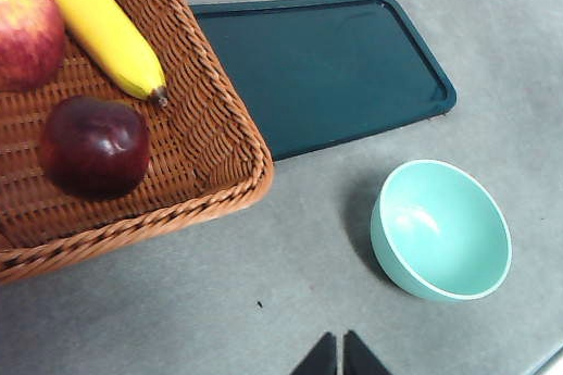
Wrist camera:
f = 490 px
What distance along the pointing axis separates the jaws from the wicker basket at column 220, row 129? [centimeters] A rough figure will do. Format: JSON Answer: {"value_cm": 25}
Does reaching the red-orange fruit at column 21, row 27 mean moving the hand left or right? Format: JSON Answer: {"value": "left"}
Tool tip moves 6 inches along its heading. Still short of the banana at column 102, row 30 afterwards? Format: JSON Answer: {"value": true}
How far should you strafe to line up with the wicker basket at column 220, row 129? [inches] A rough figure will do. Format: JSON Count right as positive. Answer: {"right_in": -3}
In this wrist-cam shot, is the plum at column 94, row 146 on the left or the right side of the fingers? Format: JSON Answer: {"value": "left"}
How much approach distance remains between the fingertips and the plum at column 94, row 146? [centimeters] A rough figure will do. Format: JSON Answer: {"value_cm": 17}
